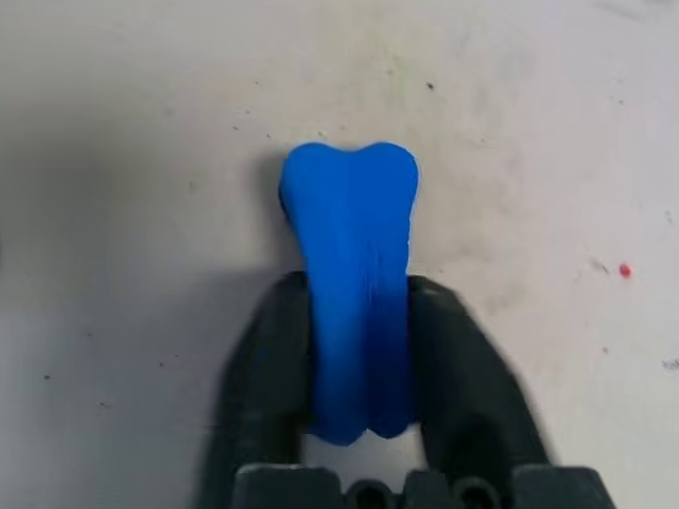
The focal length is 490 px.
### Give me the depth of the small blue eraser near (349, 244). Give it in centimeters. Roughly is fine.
11 cm

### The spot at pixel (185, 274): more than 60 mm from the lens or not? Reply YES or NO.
YES

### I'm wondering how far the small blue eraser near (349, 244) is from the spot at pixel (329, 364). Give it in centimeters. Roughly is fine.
3 cm

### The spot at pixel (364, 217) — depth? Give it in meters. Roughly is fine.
0.11 m

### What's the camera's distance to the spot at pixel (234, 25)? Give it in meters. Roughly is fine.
0.14 m

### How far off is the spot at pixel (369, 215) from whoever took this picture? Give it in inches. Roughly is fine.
4 in

